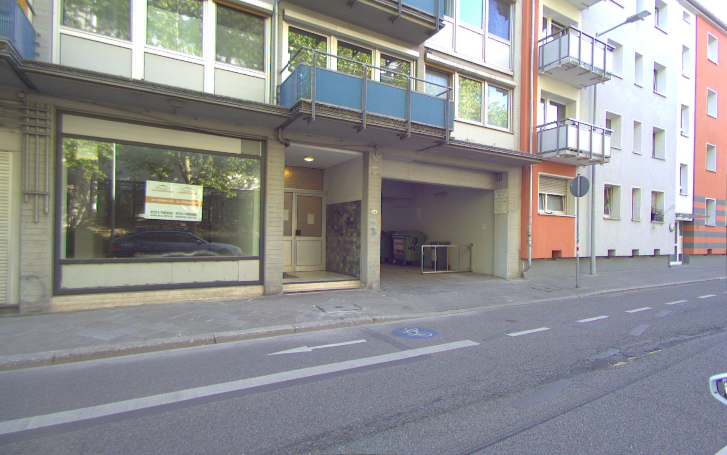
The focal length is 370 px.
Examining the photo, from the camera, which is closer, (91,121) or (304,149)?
(91,121)

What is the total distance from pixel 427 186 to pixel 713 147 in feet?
55.8

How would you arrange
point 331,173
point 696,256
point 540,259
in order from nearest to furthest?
point 331,173
point 540,259
point 696,256

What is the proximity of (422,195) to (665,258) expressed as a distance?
12285 mm

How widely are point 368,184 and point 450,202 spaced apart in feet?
19.9

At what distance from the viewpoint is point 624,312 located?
749cm

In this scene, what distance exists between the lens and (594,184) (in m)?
14.4

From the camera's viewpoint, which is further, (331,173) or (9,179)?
(331,173)

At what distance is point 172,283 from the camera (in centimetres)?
736

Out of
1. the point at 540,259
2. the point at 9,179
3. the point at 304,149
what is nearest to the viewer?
the point at 9,179

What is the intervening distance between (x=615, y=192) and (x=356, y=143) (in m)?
12.1

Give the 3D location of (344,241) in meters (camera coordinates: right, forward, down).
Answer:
(-0.59, 10.36, 0.29)

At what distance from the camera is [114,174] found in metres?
14.3

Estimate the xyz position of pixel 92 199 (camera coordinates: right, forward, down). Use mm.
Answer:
(-8109, 11029, -865)

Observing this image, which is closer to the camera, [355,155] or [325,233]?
[355,155]

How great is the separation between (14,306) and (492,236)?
1196cm

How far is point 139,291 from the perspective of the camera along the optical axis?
7.04m

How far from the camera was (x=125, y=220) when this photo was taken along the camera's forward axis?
18.7 m

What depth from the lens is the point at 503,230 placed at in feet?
39.9

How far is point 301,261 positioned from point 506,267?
21.6 feet

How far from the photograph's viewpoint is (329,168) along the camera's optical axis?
11288 millimetres

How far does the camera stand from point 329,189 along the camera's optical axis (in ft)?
37.1

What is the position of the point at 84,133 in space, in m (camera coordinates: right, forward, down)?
(-5.01, 6.63, -1.65)
